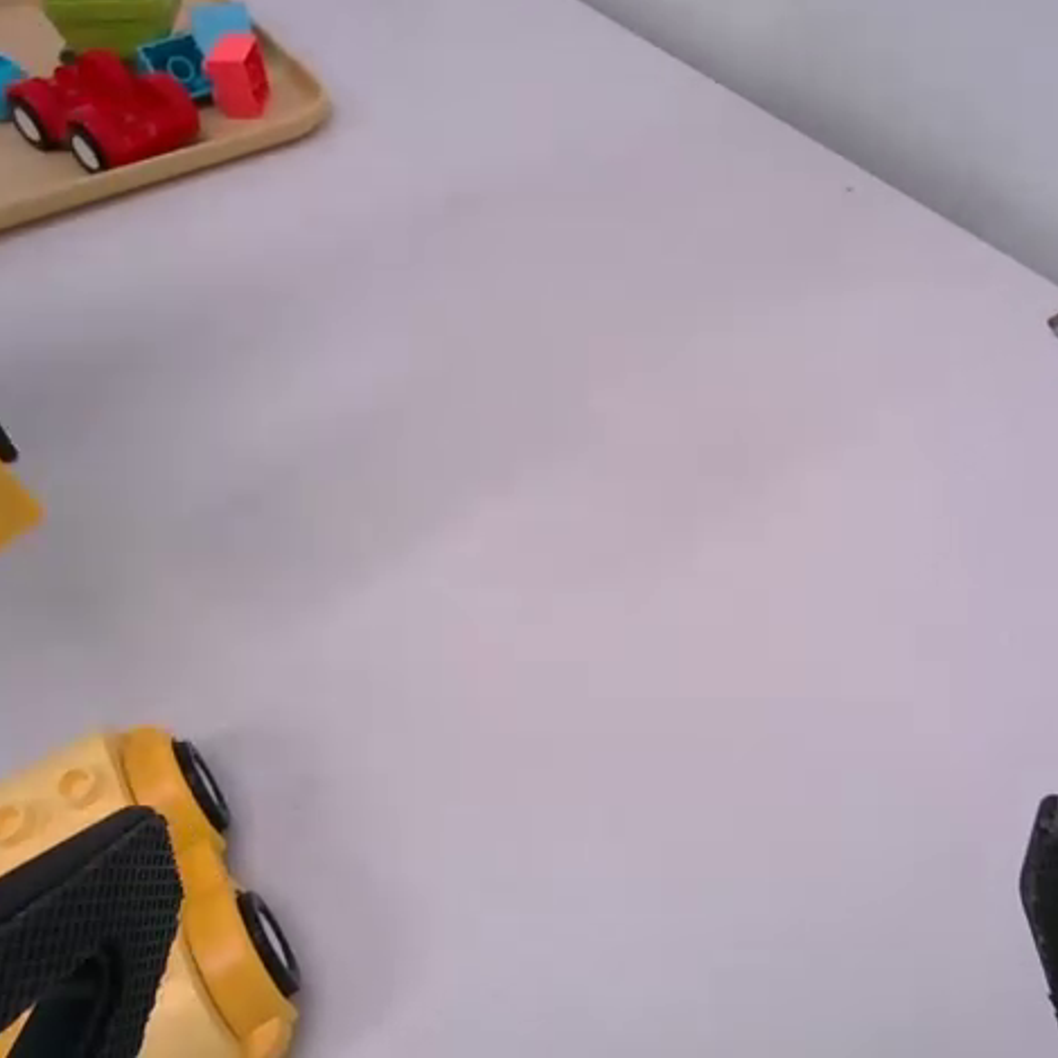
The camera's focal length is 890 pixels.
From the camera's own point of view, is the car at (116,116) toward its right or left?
left
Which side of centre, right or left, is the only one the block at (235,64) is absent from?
right
